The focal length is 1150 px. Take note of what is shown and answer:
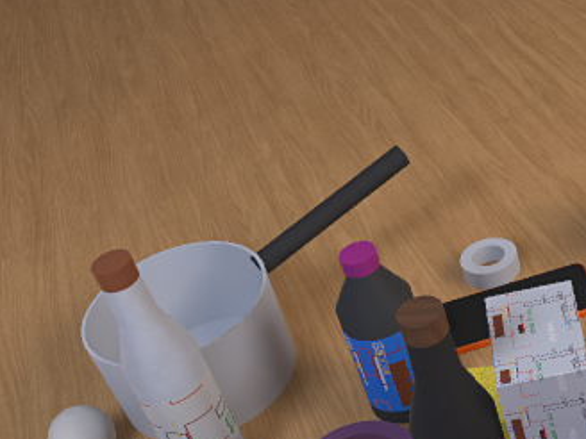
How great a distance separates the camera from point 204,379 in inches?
35.81

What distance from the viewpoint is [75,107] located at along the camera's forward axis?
166.6 centimetres

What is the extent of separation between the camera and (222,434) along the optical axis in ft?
3.06

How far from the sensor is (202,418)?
3.000 feet

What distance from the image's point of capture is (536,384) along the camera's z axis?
28.24 inches

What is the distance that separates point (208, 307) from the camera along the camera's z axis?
1.15m

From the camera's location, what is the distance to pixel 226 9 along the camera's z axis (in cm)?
180.2
